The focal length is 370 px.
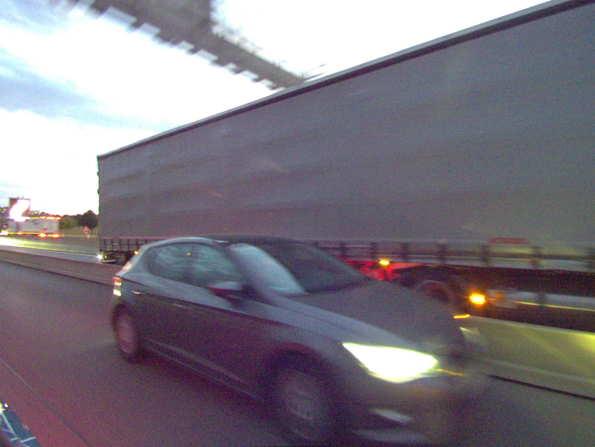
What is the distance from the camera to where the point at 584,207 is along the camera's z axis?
161 inches

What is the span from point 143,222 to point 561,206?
31.4 feet

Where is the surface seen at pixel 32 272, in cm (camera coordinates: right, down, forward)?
(-939, 170, 1301)

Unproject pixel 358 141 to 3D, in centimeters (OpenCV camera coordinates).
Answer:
(96, -125, 584)

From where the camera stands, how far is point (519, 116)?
4.50 m

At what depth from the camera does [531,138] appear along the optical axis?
175 inches

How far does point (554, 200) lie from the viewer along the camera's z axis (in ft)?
14.1

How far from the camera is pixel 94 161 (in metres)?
12.4

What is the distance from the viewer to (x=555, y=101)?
4309 millimetres

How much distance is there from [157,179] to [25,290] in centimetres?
427

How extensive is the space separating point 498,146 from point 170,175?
7.51 metres

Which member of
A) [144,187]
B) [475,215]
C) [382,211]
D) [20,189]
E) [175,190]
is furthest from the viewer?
[20,189]

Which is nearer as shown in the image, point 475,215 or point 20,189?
point 475,215

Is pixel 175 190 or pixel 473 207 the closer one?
pixel 473 207

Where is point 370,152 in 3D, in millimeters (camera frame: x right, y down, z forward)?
(1130, -1063, 5777)

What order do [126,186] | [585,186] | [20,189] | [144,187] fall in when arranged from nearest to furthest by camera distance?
[585,186] < [144,187] < [126,186] < [20,189]

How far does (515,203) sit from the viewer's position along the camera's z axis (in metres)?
4.52

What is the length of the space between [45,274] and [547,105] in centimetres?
1443

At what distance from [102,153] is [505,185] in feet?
38.5

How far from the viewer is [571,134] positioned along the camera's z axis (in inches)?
164

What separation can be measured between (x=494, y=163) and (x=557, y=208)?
2.74 ft

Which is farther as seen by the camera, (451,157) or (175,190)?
(175,190)

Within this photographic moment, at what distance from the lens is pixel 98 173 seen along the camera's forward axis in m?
12.3
